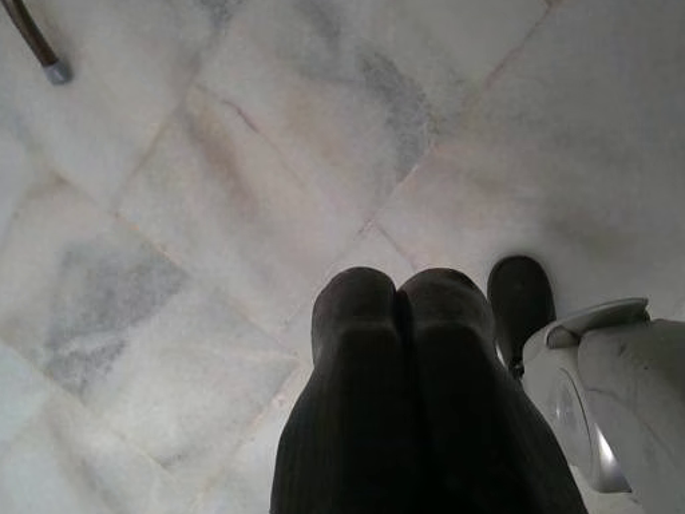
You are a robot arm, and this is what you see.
Operator: Judging by depth only, is the surface at column 135, row 126 nearer to the viewer than the surface at column 642, row 200? Reply YES or NO.
Robot: NO
Operator: What is the Euclidean distance between the surface at column 642, row 200 and the surface at column 442, row 22? (in cm)
Robot: 30.1 centimetres
Operator: Camera-to-surface at column 604, row 323 range? (in cm)
Robot: 28.2 centimetres
Operator: What's the 3D distance the surface at column 563, row 103 to the surface at column 545, row 241? (in cm)
Robot: 15.5 centimetres
Operator: i need the depth for the surface at column 545, row 241
(in cm)
Robot: 61.3 centimetres
Operator: how far between the surface at column 398, row 268 and the surface at column 604, row 323
(in cm)
Robot: 36.9 centimetres
